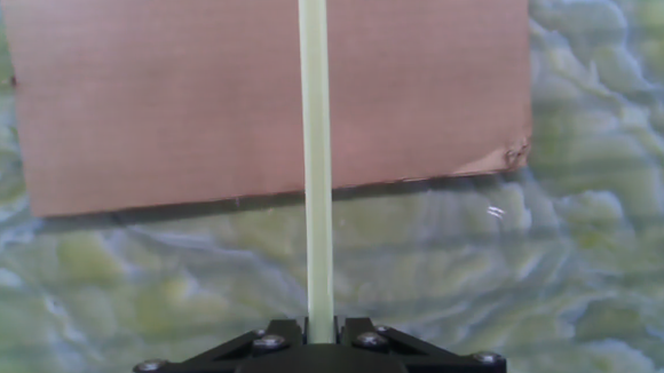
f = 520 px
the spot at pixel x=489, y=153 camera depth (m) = 0.302
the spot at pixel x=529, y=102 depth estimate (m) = 0.299
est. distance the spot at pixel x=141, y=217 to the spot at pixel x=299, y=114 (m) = 0.111
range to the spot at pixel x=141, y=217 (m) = 0.303
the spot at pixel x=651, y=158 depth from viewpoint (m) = 0.325
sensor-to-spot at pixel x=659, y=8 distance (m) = 0.306
